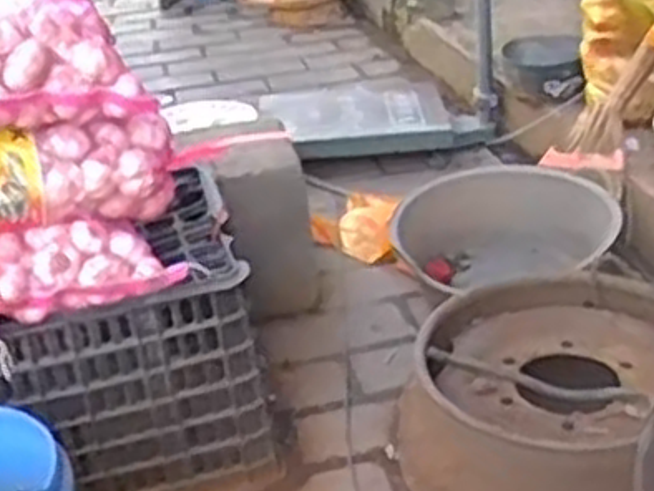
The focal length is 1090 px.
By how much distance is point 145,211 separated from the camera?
4.470ft

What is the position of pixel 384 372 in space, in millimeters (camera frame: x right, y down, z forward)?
(94, 205, 1782)

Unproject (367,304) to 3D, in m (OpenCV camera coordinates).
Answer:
(0.073, 0.104, 1.935)

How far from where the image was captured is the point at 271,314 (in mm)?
1870

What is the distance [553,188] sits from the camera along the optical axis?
1.900 m

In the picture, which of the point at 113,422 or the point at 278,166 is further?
the point at 278,166

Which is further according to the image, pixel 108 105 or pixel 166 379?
pixel 166 379

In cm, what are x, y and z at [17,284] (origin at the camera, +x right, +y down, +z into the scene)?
(-35.7, 4.4, 129.7)

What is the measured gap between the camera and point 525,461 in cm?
129.7

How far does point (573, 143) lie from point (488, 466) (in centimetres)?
99.5

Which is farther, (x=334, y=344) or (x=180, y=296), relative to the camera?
(x=334, y=344)

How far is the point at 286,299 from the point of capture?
194.2cm

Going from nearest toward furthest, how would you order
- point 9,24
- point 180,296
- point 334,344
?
point 9,24 → point 180,296 → point 334,344

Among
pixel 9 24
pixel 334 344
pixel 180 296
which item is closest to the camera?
pixel 9 24

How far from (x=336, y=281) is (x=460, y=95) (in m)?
0.951

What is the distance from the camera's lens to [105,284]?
131.4cm

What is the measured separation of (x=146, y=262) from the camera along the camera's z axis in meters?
1.335

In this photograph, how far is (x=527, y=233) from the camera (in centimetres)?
198.6

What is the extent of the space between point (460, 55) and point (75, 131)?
5.517ft

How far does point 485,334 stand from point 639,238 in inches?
19.45

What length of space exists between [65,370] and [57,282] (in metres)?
0.127

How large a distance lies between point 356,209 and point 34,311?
3.384 feet

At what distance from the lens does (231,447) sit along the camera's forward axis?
1.488m
